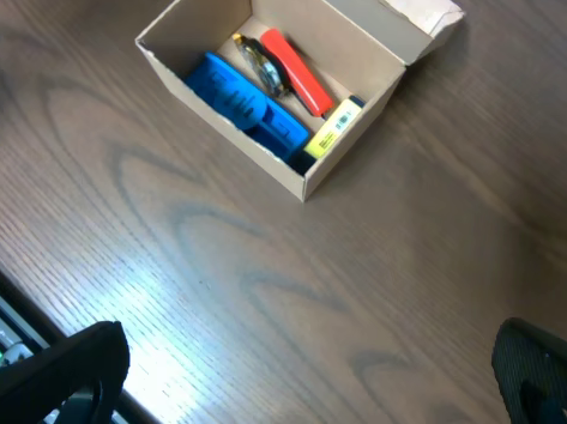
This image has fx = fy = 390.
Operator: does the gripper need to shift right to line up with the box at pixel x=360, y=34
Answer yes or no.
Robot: yes
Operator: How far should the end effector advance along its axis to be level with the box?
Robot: ~29.9 centimetres
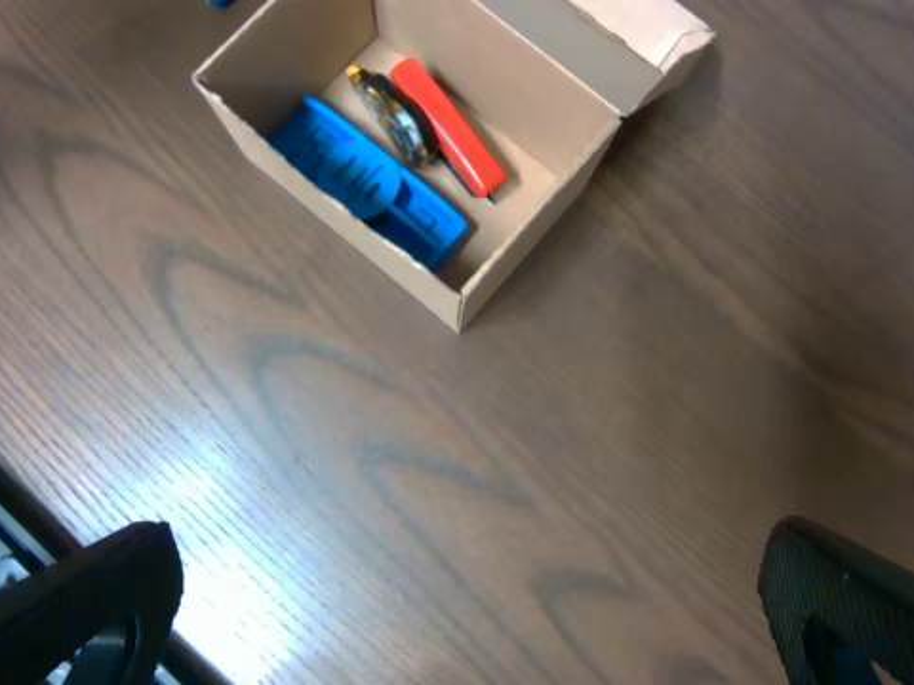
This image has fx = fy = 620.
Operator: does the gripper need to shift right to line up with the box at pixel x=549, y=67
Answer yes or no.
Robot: yes
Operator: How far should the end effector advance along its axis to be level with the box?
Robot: ~29.9 centimetres
